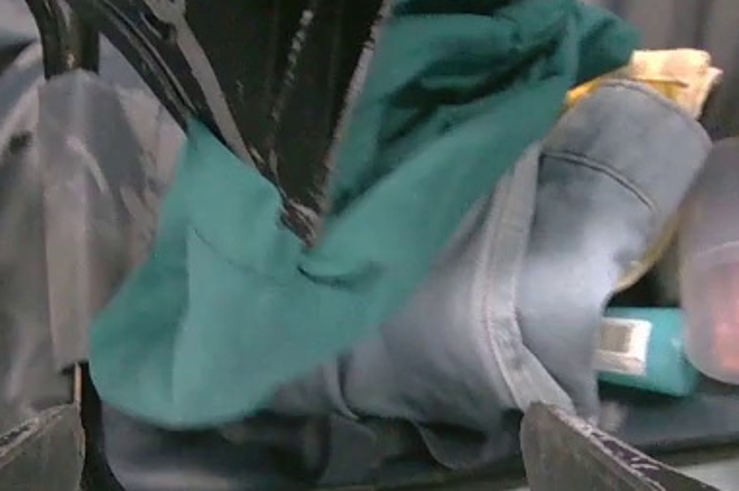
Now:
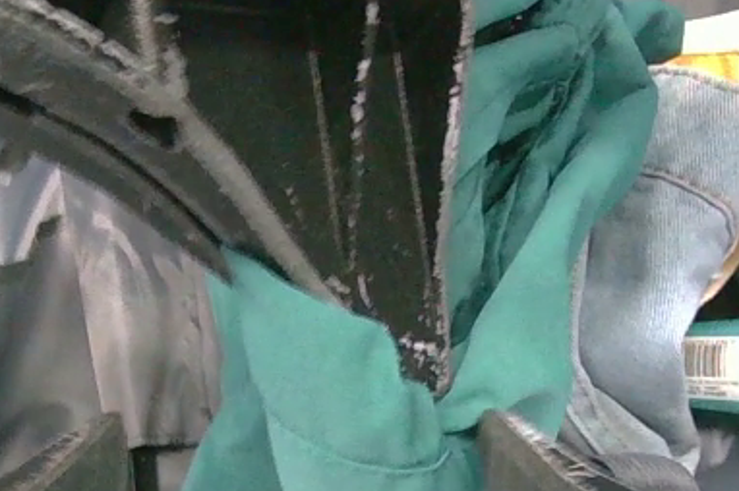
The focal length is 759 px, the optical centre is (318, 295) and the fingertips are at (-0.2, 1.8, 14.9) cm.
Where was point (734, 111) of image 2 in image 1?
[671, 127]
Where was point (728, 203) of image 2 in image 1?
[654, 201]
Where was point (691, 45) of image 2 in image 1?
[640, 70]
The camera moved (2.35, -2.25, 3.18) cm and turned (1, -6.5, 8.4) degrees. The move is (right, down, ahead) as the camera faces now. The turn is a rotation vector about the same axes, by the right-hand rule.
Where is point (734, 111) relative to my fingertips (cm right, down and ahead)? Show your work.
Match in image 1: (671, 127)
Lens distortion: small
With the camera's turn undone = (671, 127) rotated by (-1, 6.5, -8.4) degrees = (750, 72)
Shift in y = 72 - 111 = -39 px
Pixels from centre = 72 - 295 = -223 px
Depth = (focal length * move down - pixels from centre * move ahead) / shift = (759 * (-2.25) - (-223) * 3.18) / (-39) = (-1707.75 - (-709.14)) / (-39) = -998.61 / (-39) = 25.6 cm
Right of the camera = (x - centre x) * depth / focal length = (734 - 318) * 25.6 / 759 = 14.0 cm
Down from the camera = (y - centre y) * depth / focal length = (111 - 295) * 25.6 / 759 = -6.2 cm
From the fingertips = (right, down, depth) - fingertips = (14.0, -6.2, 25.6) - (-0.2, 1.8, 14.9) = (14.2, -8.0, 10.7) cm
Between the fingers? no
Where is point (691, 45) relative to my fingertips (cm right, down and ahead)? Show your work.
Match in image 1: (640, 70)
Lens distortion: small
With the camera's turn undone = (640, 70) rotated by (-1, 6.5, -8.4) degrees = (706, 19)
Shift in y = 19 - 45 = -26 px
Pixels from centre = 19 - 295 = -276 px
Depth = (focal length * move down - pixels from centre * move ahead) / shift = (759 * (-2.25) - (-276) * 3.18) / (-26) = (-1707.75 - (-877.68)) / (-26) = -830.07 / (-26) = 31.9 cm
Right of the camera ~ 15.9 cm
Down from the camera ~ -10.6 cm
From the fingertips = (right, down, depth) - fingertips = (15.9, -10.6, 31.9) - (-0.2, 1.8, 14.9) = (16.1, -12.4, 17.0) cm
Between the fingers? no
